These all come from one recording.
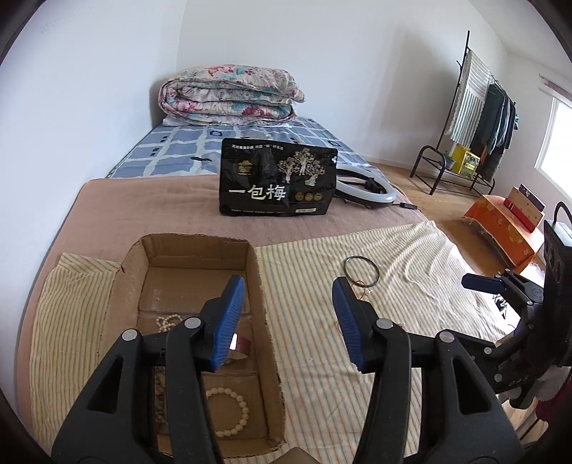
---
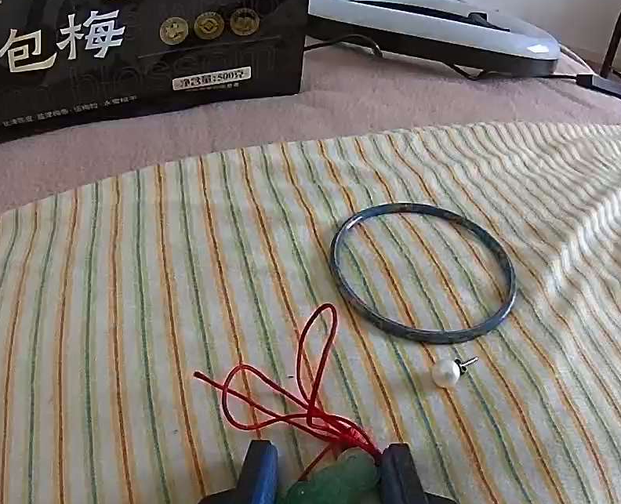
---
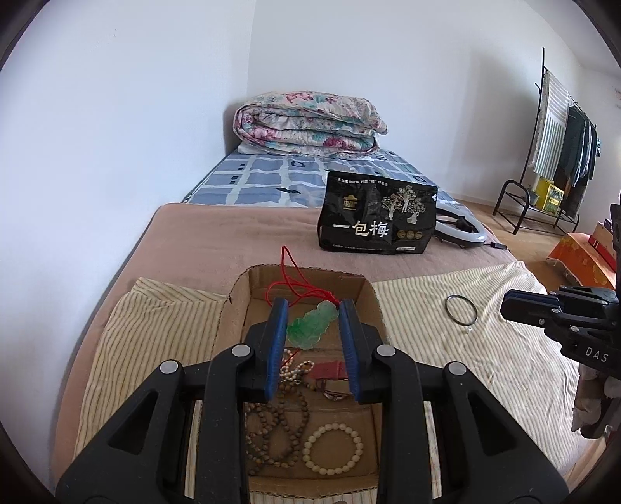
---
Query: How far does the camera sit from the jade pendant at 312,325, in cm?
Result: 12 cm.
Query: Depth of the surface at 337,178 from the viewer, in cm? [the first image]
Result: 67 cm.
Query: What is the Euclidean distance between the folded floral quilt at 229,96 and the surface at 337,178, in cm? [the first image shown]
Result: 71 cm.
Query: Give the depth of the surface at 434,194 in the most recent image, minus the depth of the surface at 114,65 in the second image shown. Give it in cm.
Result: 19 cm.
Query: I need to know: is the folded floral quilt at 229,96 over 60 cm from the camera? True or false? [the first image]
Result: True.
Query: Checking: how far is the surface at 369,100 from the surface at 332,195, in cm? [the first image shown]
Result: 159 cm.
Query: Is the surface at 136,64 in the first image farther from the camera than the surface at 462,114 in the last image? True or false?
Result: False.
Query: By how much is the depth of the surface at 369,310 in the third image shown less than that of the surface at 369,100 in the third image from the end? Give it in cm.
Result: 126 cm.
